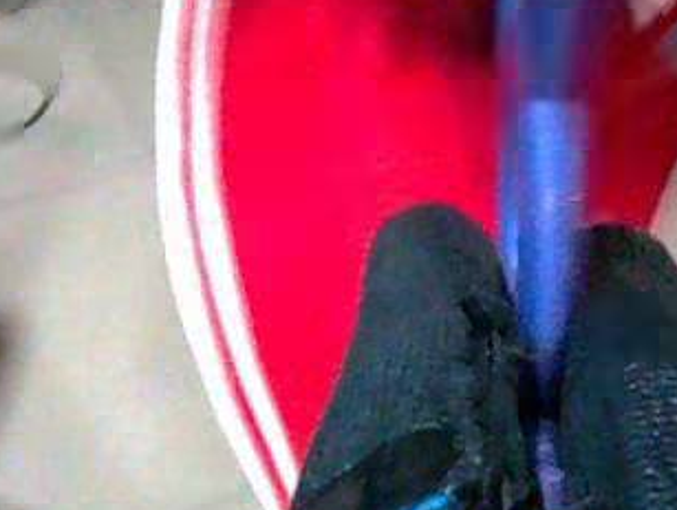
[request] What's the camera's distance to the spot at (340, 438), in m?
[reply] 0.065
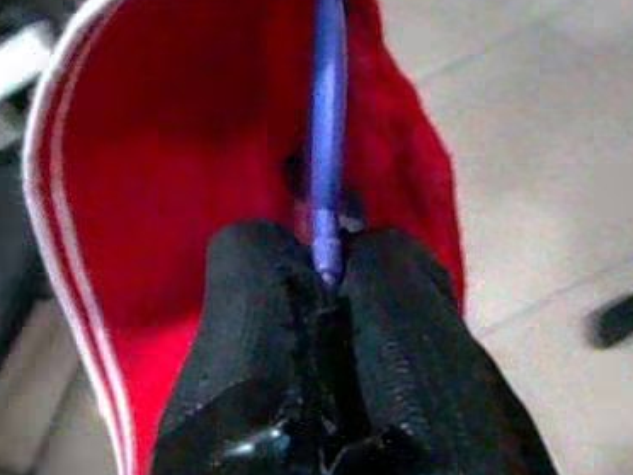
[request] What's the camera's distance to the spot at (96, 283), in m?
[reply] 0.115
